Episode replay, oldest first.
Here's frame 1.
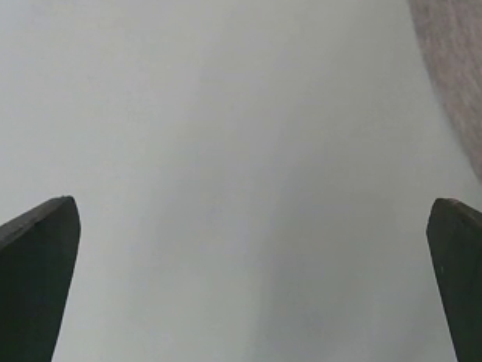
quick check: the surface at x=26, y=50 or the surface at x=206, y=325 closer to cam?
The surface at x=206, y=325.
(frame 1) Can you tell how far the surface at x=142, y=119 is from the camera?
0.306 meters.
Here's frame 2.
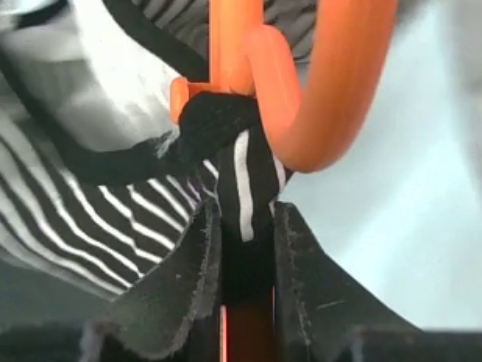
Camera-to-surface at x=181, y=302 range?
0.087 meters.
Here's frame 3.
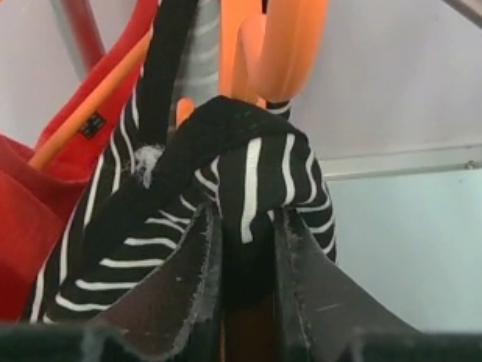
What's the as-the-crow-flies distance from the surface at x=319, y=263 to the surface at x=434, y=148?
0.652 meters.
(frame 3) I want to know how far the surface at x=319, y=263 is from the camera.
0.102 meters.
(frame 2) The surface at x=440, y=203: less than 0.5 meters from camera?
Yes.
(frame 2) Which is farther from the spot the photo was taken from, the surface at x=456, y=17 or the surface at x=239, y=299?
The surface at x=456, y=17.
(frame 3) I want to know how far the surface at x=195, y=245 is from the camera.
0.111 meters.
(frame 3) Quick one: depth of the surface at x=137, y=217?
0.163 meters.
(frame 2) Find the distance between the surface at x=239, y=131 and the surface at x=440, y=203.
0.251 meters.
